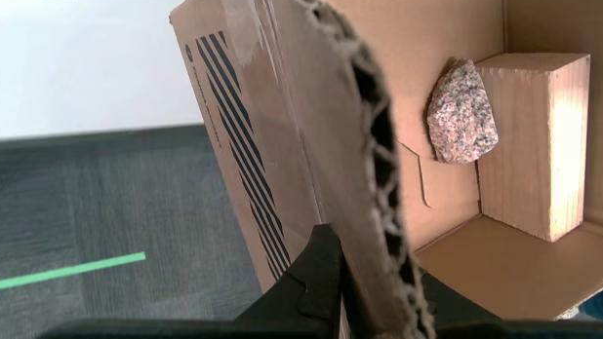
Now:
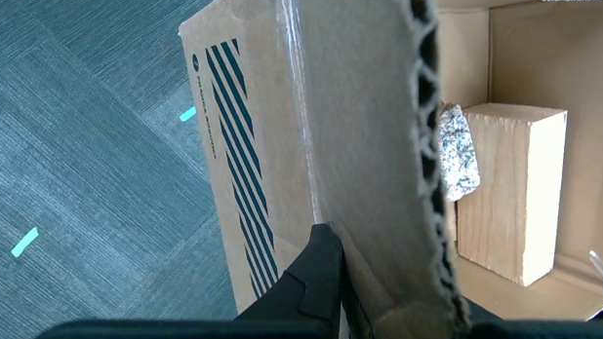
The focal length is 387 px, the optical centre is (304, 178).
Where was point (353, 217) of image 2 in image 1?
moved
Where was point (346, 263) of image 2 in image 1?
on the gripper
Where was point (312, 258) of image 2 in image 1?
on the gripper
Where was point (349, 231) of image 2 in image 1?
on the gripper
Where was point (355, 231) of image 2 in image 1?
on the gripper
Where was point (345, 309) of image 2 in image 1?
on the gripper
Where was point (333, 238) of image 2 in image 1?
on the gripper
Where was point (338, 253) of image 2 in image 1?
on the gripper
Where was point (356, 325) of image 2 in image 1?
on the gripper
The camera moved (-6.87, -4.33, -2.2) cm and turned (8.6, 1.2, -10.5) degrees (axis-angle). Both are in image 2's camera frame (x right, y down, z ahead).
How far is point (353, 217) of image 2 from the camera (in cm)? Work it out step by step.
Same point in image 1: it moved, so can't triangulate
Depth by eye ~ 8.5 cm
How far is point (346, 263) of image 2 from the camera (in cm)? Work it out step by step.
Same point in image 1: it moves with the camera, so can't triangulate
Depth by eye ~ 9.0 cm
